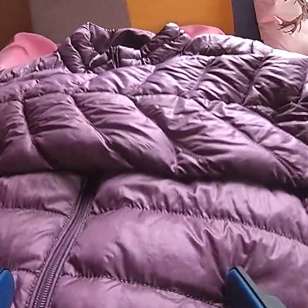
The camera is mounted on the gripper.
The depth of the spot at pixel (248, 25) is 85.8 cm.
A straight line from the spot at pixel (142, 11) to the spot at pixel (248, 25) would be 39.7 cm long.
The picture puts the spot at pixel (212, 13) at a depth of 86.8 cm.
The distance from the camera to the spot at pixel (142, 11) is 86.5 cm.
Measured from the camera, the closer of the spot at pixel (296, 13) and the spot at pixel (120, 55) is the spot at pixel (120, 55).
